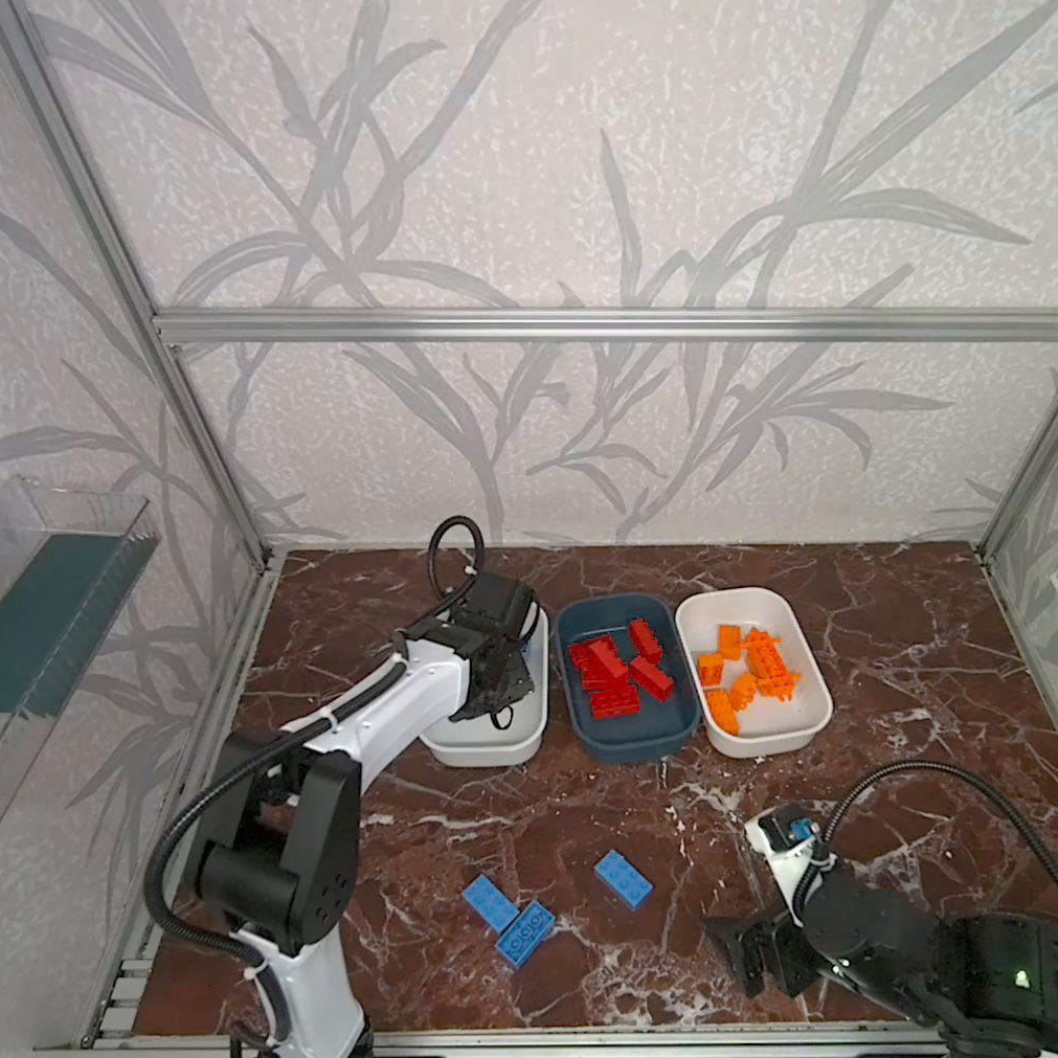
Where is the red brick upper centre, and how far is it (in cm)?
(646, 642), 107.1 cm
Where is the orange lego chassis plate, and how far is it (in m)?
(766, 667), 1.034 m
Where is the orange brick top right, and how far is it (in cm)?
(728, 638), 109.7 cm
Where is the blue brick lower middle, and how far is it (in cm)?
(498, 913), 85.4 cm
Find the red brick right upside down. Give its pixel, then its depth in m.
(609, 702), 1.020 m
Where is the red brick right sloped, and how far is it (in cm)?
(594, 677), 105.0 cm
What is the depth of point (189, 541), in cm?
108.7
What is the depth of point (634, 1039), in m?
0.807
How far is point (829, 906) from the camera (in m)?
0.545
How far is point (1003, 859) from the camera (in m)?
0.910
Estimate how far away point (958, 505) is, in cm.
121.8
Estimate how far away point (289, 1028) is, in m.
0.592
